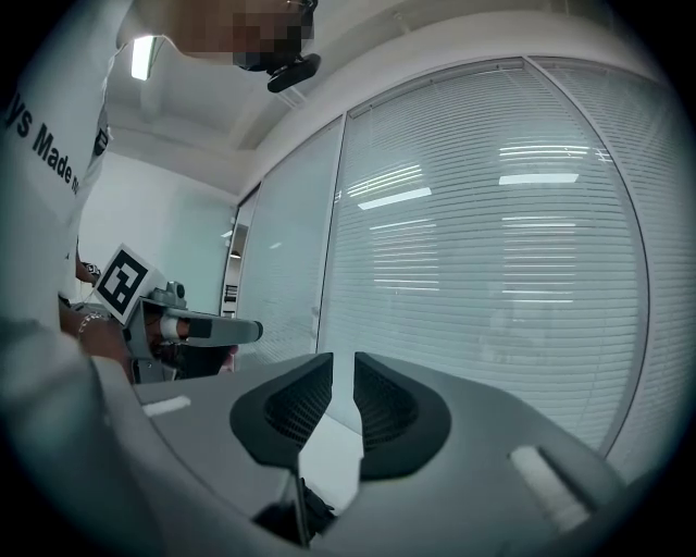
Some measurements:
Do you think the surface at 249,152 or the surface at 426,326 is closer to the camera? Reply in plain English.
Closer: the surface at 426,326
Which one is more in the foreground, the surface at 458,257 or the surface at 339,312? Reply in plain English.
The surface at 458,257, I think.
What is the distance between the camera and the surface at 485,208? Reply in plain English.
I'd say 0.358 m.
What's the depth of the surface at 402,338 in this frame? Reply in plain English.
It's roughly 0.452 m from the lens.
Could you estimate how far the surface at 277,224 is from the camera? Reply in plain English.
The surface at 277,224 sits about 1.050 m away.
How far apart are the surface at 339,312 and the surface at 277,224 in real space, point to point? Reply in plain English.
About 0.800 m apart.
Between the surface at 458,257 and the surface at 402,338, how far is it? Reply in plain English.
roughly 0.278 m
